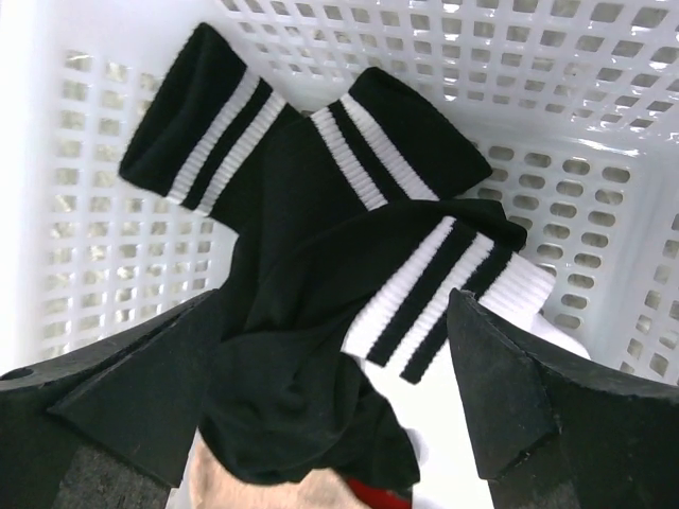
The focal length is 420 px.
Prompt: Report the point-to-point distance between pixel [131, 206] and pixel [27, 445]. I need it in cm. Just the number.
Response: 14

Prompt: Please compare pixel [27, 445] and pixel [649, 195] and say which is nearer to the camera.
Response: pixel [27, 445]

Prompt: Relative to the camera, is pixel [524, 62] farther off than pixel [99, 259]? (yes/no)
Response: No

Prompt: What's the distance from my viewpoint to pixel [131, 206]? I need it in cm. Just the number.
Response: 18

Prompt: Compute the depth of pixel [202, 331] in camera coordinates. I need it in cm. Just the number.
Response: 13

